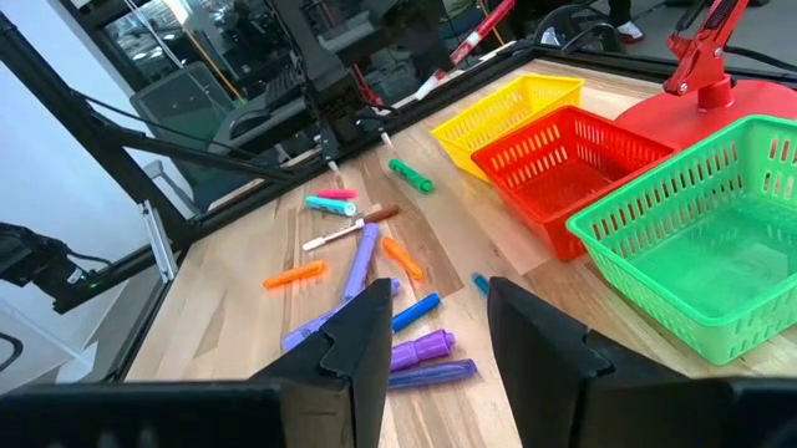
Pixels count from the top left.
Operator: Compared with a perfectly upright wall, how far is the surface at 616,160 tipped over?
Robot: About 8 degrees
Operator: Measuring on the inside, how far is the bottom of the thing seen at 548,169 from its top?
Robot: About 54 millimeters
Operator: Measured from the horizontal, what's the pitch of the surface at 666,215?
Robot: About 80 degrees
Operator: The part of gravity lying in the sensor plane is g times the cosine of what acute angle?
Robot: About 30 degrees
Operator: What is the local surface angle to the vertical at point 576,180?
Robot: About 89 degrees
